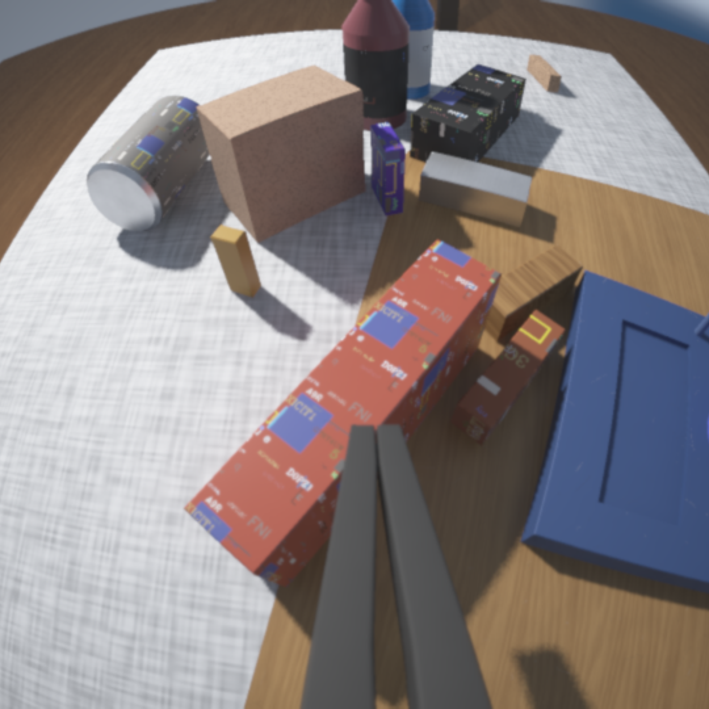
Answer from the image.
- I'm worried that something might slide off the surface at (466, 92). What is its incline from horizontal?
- 0°
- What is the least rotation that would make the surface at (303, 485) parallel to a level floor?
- 0°
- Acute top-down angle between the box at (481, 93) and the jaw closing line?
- 56°
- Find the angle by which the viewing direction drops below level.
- 58°
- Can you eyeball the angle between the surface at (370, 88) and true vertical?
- 0°
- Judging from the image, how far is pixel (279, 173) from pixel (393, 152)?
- 8 centimeters
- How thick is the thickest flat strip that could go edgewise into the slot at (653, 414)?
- 5 centimeters
